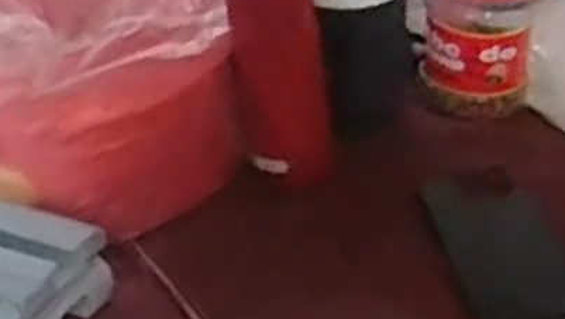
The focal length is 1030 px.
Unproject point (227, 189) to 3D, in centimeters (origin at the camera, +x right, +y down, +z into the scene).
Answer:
(-4.4, 2.4, 84.9)

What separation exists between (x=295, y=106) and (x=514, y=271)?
22.3 cm

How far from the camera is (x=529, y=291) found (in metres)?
0.823

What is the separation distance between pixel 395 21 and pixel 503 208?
0.181m

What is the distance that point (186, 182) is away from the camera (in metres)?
0.914

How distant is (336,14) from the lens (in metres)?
0.790

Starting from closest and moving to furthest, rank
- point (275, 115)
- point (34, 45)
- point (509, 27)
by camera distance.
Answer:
1. point (34, 45)
2. point (275, 115)
3. point (509, 27)

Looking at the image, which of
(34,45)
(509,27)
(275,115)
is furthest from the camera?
(509,27)

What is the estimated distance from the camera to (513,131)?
881mm

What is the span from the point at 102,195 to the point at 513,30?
0.393 metres

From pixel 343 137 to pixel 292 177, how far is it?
0.179 ft

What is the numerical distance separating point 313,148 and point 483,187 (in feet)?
0.484

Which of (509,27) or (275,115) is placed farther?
(509,27)

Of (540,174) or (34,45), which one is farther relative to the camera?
(540,174)

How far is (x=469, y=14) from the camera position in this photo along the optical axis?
87.9 cm

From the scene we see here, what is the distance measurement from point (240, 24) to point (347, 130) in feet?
0.513

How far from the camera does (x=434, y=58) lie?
0.897 m

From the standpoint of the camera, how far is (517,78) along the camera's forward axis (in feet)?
2.918

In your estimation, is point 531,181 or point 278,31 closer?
point 278,31

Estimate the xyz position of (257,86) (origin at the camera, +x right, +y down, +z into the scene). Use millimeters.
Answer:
(-19, -56, 802)

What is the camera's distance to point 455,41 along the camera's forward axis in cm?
87.8

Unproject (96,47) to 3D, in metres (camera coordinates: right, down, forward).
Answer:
(-0.133, -0.081, 0.753)

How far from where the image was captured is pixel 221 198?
85.1 centimetres
